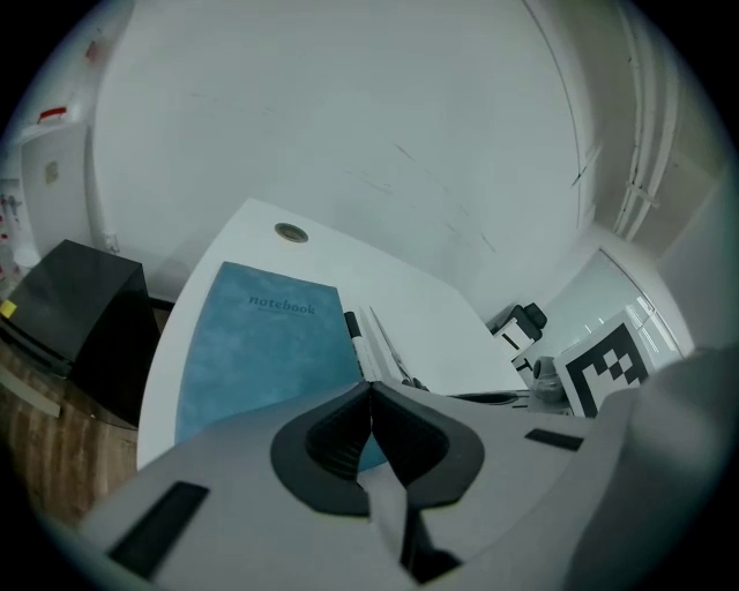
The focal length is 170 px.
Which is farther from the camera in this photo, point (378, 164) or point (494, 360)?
point (378, 164)

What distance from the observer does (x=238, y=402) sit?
9.3 centimetres

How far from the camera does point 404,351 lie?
0.253 metres

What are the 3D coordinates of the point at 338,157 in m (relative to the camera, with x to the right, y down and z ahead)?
(-0.094, -0.443, 0.468)

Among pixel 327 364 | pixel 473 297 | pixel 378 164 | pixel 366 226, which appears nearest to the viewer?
pixel 327 364

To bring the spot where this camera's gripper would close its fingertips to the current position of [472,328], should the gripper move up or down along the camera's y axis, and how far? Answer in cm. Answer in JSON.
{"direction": "down", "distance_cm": 5.6}

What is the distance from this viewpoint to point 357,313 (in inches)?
10.02

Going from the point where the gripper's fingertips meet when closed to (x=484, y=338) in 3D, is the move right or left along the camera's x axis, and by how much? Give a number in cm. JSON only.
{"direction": "right", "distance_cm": 39.9}

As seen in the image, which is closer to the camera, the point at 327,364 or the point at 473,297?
the point at 327,364

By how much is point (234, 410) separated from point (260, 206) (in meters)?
0.383

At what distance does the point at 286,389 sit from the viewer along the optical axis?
119 mm

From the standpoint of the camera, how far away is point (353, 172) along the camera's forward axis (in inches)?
20.31

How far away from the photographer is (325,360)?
156 millimetres

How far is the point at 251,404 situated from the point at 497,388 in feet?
1.589

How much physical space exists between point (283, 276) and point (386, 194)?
562mm

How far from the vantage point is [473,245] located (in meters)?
0.920

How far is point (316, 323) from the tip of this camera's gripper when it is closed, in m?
0.099

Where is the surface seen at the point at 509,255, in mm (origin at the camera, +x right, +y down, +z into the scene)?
(1067, -306, 1093)

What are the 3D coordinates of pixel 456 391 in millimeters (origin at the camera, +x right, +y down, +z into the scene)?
(146, 159, 251)

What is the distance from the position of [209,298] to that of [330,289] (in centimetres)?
14.6

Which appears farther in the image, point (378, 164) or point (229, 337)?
point (378, 164)

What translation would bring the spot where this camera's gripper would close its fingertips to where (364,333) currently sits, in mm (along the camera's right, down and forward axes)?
(-14, -3, 124)

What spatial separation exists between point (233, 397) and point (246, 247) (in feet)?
0.661

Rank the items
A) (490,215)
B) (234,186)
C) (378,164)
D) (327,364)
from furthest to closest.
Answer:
(490,215) > (378,164) > (234,186) > (327,364)

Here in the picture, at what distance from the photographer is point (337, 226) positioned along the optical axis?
2.070 feet

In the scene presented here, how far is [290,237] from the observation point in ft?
0.971

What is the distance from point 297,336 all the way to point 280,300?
0.154 ft
